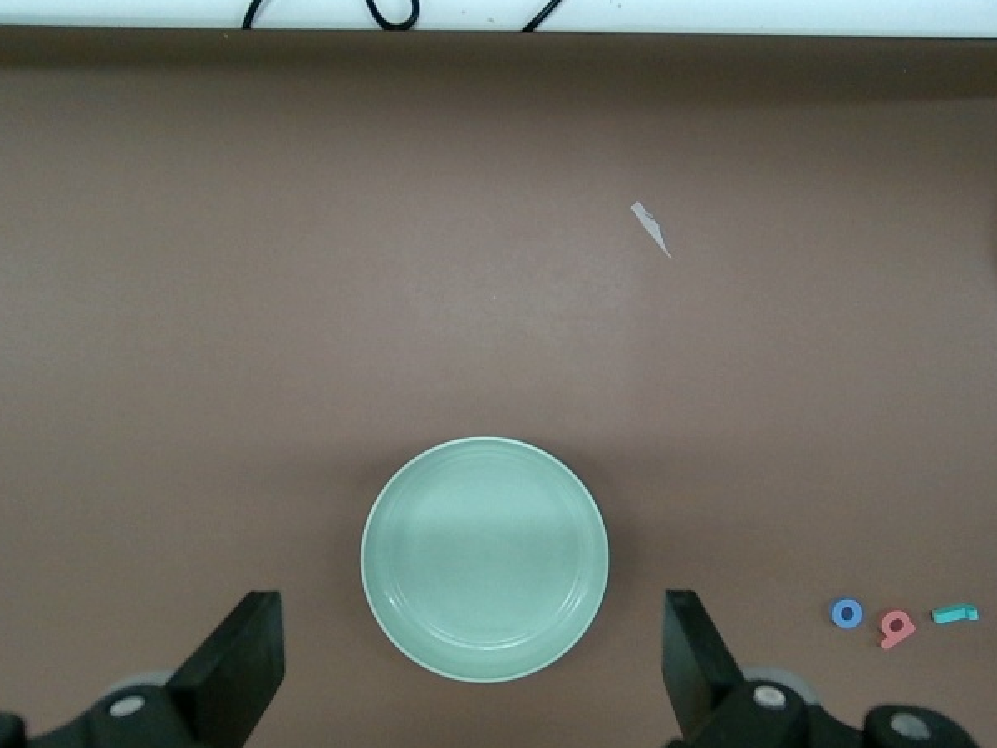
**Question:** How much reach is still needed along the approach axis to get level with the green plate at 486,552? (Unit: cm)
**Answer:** 36.4cm or so.

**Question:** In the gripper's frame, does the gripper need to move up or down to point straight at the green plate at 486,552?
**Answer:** The gripper should go down.

